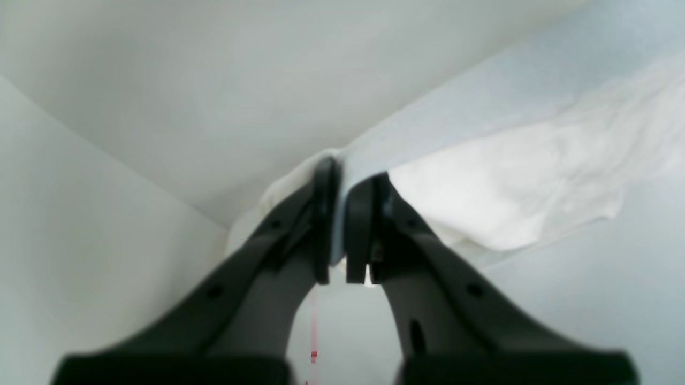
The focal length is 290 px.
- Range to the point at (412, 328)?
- 8.1 centimeters
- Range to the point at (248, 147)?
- 59.0 centimeters
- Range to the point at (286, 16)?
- 40.5 centimeters
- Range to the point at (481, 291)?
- 6.3 centimeters
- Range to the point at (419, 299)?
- 7.5 centimeters
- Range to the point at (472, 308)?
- 5.8 centimeters
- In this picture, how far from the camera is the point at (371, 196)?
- 9.5 centimeters
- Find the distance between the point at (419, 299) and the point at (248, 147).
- 57.4 centimeters
